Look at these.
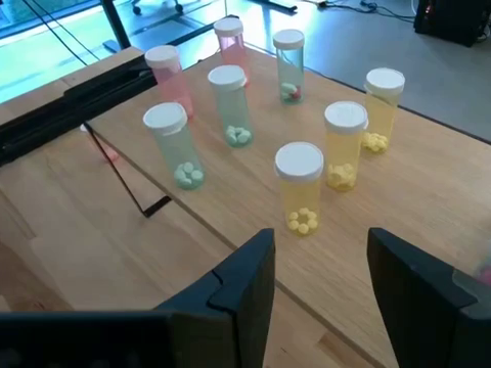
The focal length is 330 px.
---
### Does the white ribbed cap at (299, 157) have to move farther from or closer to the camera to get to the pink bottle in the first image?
farther

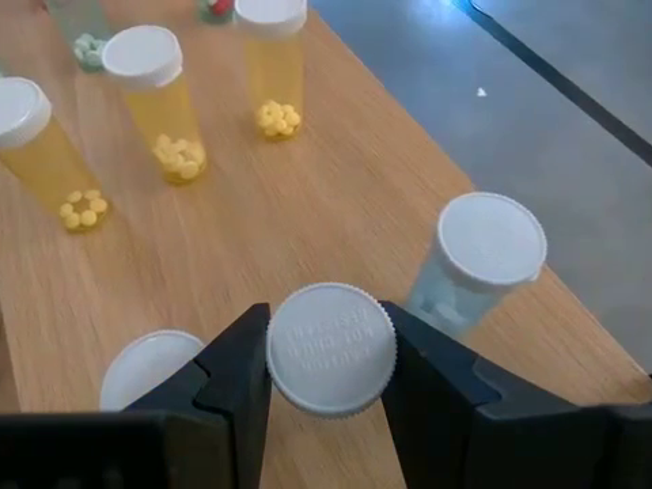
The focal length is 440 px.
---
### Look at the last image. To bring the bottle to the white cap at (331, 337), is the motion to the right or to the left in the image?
right

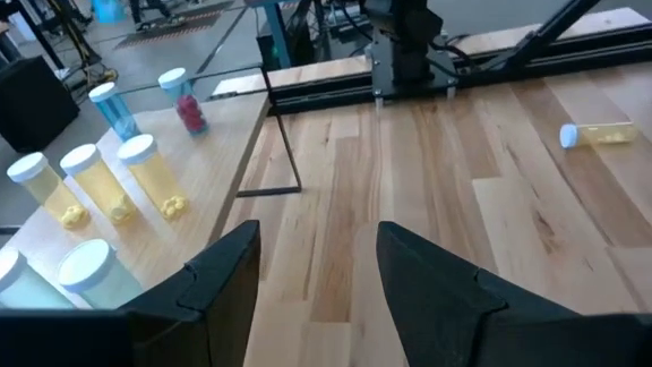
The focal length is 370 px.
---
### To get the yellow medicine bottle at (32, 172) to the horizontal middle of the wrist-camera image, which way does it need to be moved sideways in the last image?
right

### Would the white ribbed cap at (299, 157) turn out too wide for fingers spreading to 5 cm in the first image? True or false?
false

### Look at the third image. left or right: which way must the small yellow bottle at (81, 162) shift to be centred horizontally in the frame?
right

